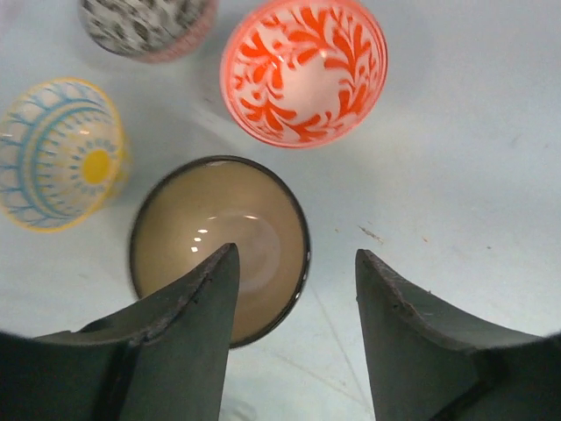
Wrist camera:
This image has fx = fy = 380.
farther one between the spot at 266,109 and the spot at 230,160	The spot at 266,109.
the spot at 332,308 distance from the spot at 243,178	11.7cm.
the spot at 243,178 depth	25.4cm.
